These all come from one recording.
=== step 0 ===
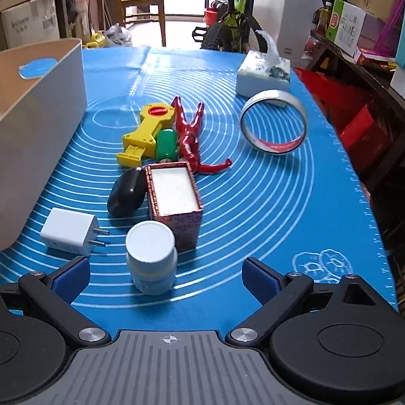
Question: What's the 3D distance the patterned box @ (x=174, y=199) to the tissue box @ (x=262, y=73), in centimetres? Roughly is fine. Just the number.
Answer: 30

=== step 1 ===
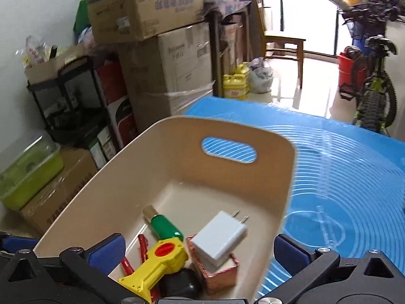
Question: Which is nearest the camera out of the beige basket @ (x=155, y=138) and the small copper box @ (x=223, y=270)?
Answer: small copper box

